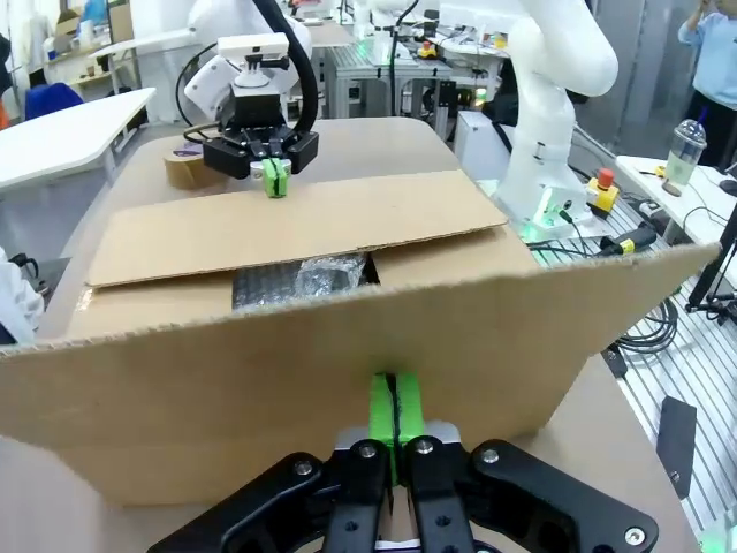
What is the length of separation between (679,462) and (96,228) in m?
0.872

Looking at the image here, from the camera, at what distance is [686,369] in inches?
20.62

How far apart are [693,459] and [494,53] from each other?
2.117 m

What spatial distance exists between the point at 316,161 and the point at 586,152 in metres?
3.208

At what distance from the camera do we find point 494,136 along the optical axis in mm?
1935

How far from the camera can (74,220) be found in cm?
206.1

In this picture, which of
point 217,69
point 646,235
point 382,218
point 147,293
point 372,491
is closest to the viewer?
point 372,491

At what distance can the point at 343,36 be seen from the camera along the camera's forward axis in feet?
6.033

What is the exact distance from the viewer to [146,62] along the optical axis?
2.773 m

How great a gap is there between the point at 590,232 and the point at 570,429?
592 millimetres

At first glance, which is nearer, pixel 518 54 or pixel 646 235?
pixel 518 54

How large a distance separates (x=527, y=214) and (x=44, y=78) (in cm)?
426.3

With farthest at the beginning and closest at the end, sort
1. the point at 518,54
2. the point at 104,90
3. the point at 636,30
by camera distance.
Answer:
the point at 104,90 → the point at 636,30 → the point at 518,54

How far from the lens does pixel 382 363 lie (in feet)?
0.498

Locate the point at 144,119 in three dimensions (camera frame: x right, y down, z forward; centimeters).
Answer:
(-207.8, -151.5, 332.9)

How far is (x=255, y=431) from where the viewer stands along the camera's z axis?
0.180 meters

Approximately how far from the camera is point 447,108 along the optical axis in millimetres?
2146

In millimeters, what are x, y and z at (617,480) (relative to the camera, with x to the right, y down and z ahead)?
(205, 163, 269)

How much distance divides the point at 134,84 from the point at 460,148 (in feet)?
9.073

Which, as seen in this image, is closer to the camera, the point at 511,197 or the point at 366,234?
the point at 366,234

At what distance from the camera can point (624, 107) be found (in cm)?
283.5

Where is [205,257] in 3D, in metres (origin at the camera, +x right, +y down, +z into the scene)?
(-0.123, -0.018, 0.305)

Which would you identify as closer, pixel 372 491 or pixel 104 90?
pixel 372 491
